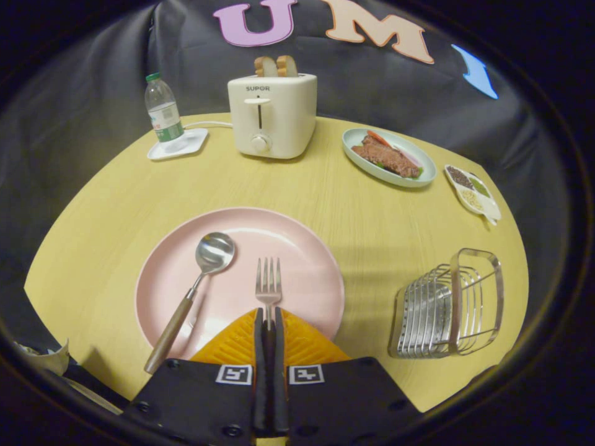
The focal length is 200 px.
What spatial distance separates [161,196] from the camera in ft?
0.909

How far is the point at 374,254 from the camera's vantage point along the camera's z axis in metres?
0.235

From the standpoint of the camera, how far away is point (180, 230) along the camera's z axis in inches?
7.94

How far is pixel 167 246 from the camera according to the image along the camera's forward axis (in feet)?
0.626

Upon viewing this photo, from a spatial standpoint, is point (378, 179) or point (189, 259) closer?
point (189, 259)

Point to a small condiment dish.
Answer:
(473,192)

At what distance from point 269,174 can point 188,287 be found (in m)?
0.230

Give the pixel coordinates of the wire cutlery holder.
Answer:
(447, 306)

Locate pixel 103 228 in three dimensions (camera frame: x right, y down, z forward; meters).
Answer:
(-0.324, 0.007, 0.224)

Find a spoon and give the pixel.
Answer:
[209, 257]

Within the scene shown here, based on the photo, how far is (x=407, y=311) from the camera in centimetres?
16.3

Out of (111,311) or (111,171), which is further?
(111,171)

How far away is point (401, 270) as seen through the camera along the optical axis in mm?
222

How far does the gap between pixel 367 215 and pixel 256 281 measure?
180 millimetres

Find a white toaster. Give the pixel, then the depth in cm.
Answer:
[274,114], 26.3 cm

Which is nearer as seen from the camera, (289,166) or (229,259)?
(229,259)

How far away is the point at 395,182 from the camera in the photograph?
30.4 centimetres

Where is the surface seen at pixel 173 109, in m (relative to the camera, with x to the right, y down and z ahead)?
(-0.243, -0.277, 0.297)

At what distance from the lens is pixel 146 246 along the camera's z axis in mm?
216

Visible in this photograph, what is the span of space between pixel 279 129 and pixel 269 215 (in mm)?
168

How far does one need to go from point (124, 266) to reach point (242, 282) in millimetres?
171

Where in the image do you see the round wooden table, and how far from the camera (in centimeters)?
(119, 204), 26.2 centimeters

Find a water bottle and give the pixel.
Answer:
(163, 114)
